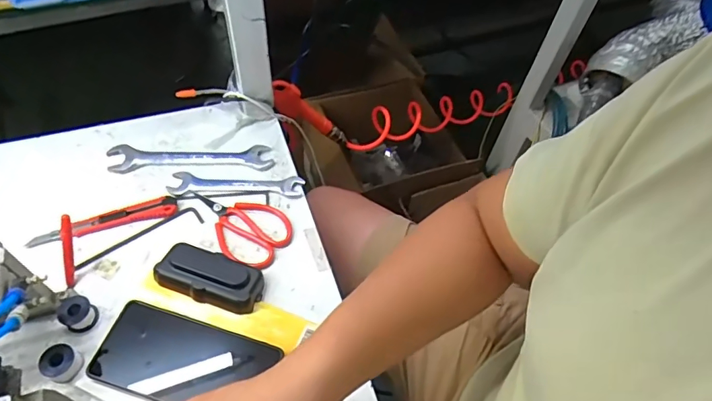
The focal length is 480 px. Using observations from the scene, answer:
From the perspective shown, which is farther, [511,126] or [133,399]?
[511,126]

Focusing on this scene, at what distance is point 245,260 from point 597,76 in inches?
25.88

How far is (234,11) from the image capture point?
0.511 m

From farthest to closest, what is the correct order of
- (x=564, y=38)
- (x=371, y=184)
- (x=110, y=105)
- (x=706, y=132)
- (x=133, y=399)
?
(x=110, y=105)
(x=371, y=184)
(x=564, y=38)
(x=133, y=399)
(x=706, y=132)

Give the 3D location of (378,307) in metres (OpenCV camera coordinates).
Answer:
(0.016, 0.076, 0.337)

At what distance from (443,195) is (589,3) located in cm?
45.5

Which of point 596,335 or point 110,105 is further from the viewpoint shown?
point 110,105

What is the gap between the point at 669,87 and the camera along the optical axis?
0.790ft

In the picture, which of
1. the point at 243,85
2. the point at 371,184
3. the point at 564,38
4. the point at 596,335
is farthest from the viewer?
the point at 371,184

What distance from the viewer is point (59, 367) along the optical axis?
0.427 m

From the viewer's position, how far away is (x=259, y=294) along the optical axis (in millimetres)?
496

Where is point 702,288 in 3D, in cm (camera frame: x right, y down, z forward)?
(15.6, 4.0, 21.4)

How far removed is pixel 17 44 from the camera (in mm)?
1279

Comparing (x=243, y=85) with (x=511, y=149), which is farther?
(x=511, y=149)

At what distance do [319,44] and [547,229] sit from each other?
1.079 meters

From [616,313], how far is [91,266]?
1.602ft

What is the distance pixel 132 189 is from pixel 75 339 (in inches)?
7.24

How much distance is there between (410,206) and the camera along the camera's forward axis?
104.8cm

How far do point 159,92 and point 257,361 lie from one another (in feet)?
3.575

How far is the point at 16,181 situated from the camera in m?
0.562

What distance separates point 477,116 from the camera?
1077 mm

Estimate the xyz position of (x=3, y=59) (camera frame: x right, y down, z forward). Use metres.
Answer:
(-0.959, -0.384, 1.294)

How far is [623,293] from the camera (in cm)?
24.2
